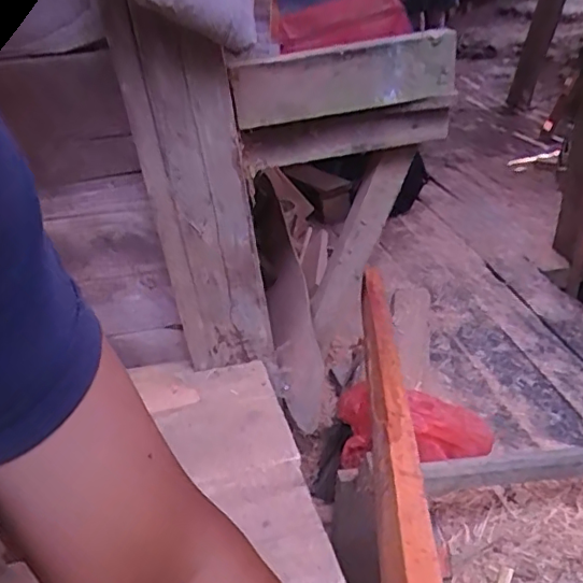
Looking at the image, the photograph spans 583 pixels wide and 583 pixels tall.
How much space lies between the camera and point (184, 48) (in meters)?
0.681

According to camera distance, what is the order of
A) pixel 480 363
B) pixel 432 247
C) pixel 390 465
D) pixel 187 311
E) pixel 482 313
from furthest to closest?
pixel 432 247
pixel 482 313
pixel 480 363
pixel 187 311
pixel 390 465

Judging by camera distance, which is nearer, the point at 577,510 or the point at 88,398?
the point at 88,398

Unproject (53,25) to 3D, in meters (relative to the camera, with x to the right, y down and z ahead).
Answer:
(-0.278, -0.310, 0.712)

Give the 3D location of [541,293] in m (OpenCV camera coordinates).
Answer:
(0.736, 0.005, 1.798)

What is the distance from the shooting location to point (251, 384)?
88.8cm

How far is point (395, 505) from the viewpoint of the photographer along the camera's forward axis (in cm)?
61.6

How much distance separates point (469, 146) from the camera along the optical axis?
2776mm

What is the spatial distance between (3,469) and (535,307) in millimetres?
1729

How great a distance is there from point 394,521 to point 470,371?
3.032 ft

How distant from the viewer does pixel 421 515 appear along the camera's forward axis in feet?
1.968

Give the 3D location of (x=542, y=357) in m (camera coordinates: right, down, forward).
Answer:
(0.614, 0.162, 1.493)

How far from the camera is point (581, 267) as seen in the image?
1.817m

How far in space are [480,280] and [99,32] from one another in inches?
57.26

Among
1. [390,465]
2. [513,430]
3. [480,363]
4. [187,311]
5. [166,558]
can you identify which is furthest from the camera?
[480,363]

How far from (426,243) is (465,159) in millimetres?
858

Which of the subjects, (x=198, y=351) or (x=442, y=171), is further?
(x=442, y=171)

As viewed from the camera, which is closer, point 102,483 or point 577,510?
point 102,483

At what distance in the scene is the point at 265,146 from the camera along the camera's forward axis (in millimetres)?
867

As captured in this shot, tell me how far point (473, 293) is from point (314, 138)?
3.502ft

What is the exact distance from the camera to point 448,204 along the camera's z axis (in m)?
2.333

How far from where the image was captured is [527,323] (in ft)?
5.414

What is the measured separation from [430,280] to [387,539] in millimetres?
1330
